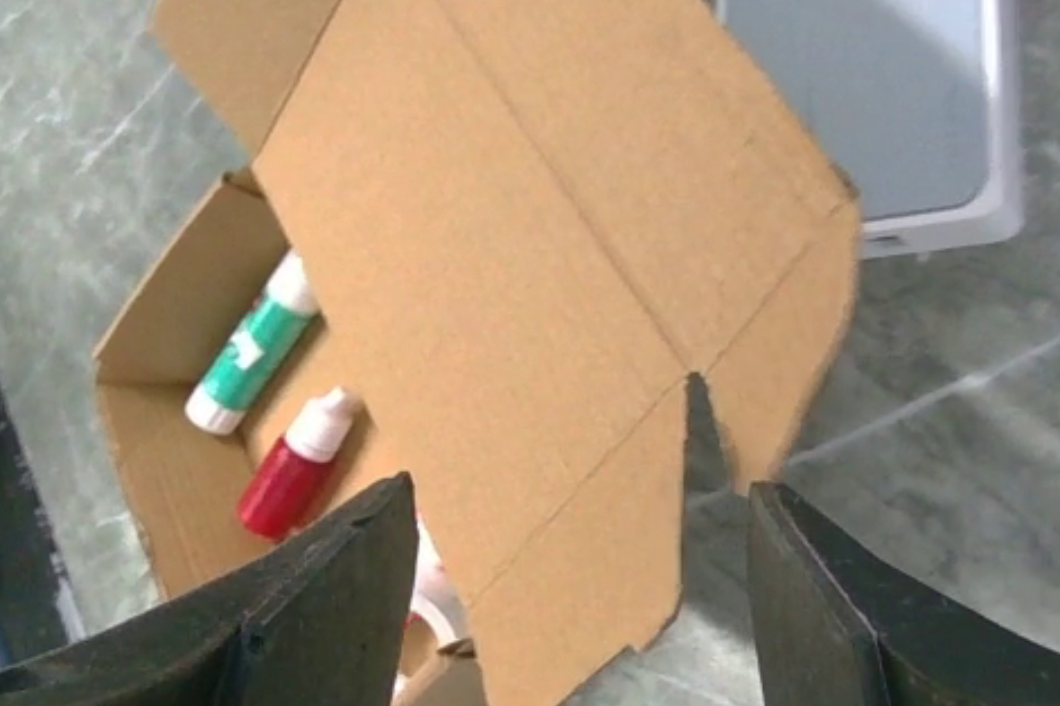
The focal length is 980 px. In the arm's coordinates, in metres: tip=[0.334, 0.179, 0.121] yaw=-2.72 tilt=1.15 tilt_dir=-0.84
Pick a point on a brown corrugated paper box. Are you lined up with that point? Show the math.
Brown corrugated paper box: at (558, 195)
Going straight down, the gripper lands at: (693, 514)
Offset right in the image ≈ -0.041 m
Offset up in the image ≈ 0.073 m
Image right, in the arm's axes = (cos(yaw), sin(yaw)) = (cos(-2.72), sin(-2.72)) = (-0.912, -0.409)
Image up, in the arm's axes = (-sin(yaw), cos(yaw)) = (0.409, -0.912)
Move = offset right * image right + offset up * image up = -0.041 * (-0.912, -0.409) + 0.073 * (0.409, -0.912) = (0.067, -0.050) m
Goal = tip + move = (0.334, 0.179) + (0.067, -0.050) = (0.401, 0.129) m
Distance to move = sqrt(0.067^2 + (-0.050)^2) = 0.084 m
Lined up (within 0.02 m)? 0.084 >= 0.02, so no
